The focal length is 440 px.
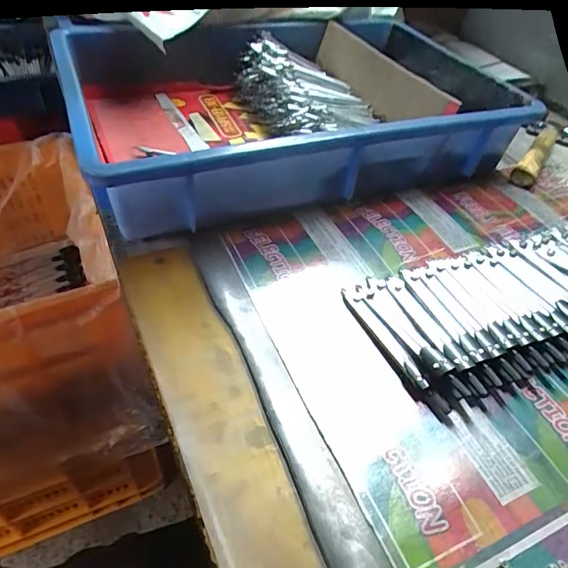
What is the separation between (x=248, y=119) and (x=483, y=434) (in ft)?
1.33

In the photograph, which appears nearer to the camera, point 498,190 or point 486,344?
point 486,344

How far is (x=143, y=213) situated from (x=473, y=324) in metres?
0.26

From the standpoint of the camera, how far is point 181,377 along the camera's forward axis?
27.7 cm

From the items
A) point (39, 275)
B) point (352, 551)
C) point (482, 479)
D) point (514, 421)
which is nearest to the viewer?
point (352, 551)

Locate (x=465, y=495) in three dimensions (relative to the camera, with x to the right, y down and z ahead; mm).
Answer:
(101, 117, 245)

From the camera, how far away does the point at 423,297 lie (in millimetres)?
332

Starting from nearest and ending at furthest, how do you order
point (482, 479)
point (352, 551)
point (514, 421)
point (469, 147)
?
point (352, 551) → point (482, 479) → point (514, 421) → point (469, 147)

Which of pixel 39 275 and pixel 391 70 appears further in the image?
pixel 39 275

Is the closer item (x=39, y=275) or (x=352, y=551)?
(x=352, y=551)

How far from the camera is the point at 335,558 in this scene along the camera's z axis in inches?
8.38

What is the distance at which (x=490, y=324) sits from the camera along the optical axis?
308 millimetres

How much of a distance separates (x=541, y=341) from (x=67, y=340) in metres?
0.48

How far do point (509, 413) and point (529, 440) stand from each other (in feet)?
0.06

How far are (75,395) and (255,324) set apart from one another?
38.0 cm

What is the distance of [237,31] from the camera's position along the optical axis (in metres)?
0.50

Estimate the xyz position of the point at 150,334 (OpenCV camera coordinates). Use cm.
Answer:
(-9.1, 3.4, 30.2)

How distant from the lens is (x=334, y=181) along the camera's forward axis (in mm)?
394

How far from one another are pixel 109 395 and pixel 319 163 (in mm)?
425

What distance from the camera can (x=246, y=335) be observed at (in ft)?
0.98

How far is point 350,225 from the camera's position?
0.40 m

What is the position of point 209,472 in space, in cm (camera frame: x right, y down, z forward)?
(-4.0, 10.1, 23.7)

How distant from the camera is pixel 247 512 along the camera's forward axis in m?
0.23
